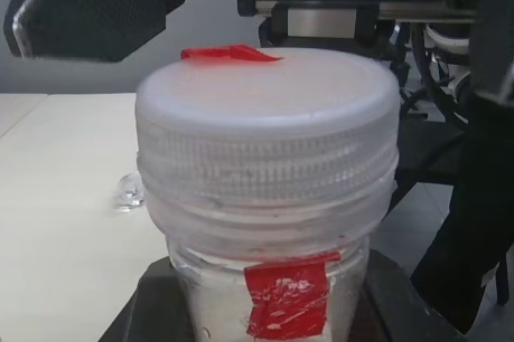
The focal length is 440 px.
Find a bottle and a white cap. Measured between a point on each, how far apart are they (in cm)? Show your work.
Bottle: at (278, 252), depth: about 5.7 cm
White cap: at (221, 170), depth: about 5.3 cm
Offset across the image: about 1.3 cm
Depth offset = 5.7 - 5.3 = 0.4 cm
Distance = sqrt(offset across the image^2 + depth offset^2) = sqrt(1.3^2 + 0.4^2) = 1.4 cm
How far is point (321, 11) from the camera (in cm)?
11.5
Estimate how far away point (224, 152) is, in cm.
5.3
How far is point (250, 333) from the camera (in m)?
0.065
